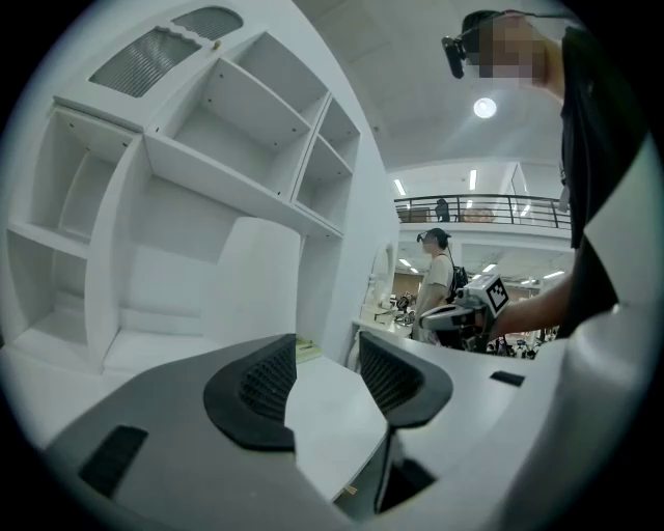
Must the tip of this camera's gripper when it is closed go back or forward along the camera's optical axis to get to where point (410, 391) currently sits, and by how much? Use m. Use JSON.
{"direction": "back", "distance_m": 0.057}

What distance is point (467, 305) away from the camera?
267 millimetres

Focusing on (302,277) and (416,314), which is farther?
(416,314)

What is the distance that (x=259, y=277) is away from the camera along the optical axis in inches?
7.65

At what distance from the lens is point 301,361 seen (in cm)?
50.3

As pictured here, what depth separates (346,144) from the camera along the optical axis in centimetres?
74.8

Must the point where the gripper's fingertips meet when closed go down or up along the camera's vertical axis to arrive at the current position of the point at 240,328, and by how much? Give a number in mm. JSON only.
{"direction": "down", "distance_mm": 30}

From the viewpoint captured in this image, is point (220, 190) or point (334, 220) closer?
point (220, 190)

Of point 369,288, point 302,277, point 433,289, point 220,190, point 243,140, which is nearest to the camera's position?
point 220,190

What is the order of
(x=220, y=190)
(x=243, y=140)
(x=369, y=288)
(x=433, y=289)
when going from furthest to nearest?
1. (x=369, y=288)
2. (x=433, y=289)
3. (x=243, y=140)
4. (x=220, y=190)

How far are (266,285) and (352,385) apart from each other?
1.544 feet

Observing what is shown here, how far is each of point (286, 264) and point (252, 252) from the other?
0.052 meters

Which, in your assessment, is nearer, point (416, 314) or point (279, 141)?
point (279, 141)

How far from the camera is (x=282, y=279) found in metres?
0.216

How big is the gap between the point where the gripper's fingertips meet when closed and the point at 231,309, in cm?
15.1

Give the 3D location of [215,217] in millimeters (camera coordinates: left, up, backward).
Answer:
(427, 169, -484)

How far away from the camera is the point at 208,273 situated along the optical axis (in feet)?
1.563

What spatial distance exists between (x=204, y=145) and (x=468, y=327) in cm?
90.2

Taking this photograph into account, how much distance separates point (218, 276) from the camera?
0.188m

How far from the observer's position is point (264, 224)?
0.198m

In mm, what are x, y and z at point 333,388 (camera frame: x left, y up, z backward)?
(-5, -387, -408)

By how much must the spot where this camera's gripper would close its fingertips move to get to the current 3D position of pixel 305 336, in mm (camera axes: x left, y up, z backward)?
(128, -282, -559)

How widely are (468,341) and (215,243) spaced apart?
0.779 meters

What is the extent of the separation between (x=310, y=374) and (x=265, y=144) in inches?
36.17

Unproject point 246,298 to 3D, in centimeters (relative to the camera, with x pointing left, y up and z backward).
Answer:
(11.0, -4.5, -18.4)

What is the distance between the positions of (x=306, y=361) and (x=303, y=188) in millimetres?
799

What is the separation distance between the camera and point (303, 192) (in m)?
0.765
